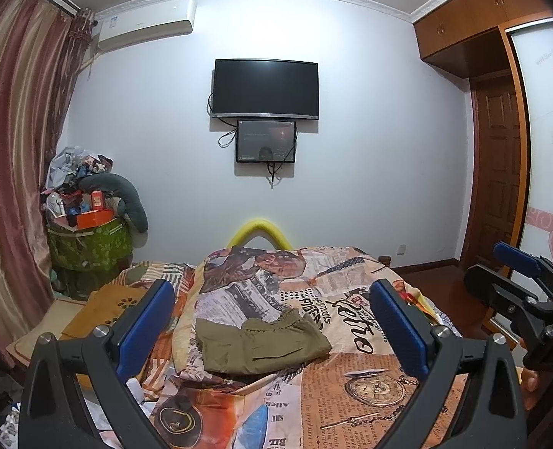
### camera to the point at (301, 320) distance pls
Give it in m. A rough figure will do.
0.58 m.

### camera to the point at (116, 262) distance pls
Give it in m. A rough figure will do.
1.31 m.

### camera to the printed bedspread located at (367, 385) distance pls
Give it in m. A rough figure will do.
0.38 m.

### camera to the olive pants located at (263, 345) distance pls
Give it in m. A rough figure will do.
0.52 m.

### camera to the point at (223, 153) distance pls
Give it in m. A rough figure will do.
1.56 m.

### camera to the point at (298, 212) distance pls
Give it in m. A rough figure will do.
1.73 m.

